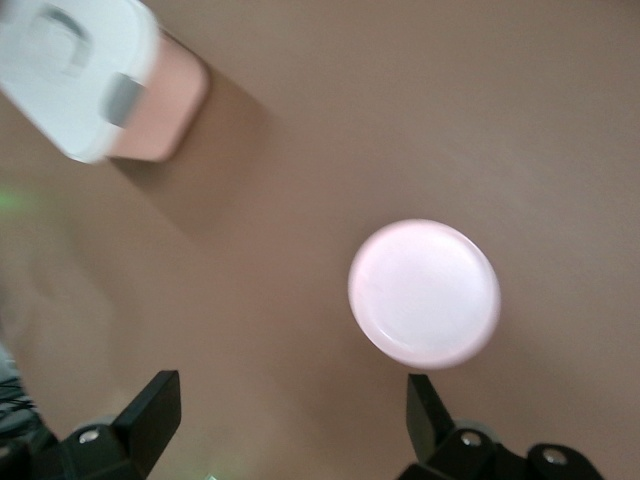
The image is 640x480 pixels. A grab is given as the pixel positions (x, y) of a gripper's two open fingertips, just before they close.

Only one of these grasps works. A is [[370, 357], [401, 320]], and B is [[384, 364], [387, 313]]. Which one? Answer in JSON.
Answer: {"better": "A", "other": "slips"}

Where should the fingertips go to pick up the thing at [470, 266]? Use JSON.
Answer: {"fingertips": [[367, 233], [391, 259]]}

